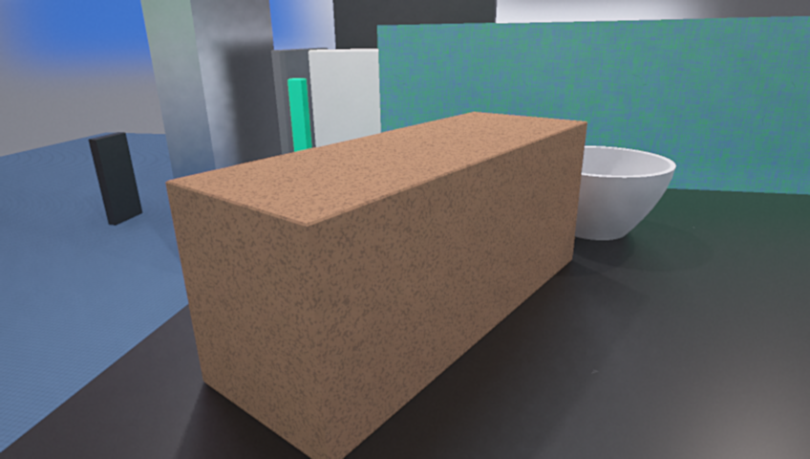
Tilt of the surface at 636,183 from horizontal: 83°
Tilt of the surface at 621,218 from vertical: 29°
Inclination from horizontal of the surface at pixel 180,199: 90°
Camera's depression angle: 21°
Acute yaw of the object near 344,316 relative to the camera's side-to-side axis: 51°
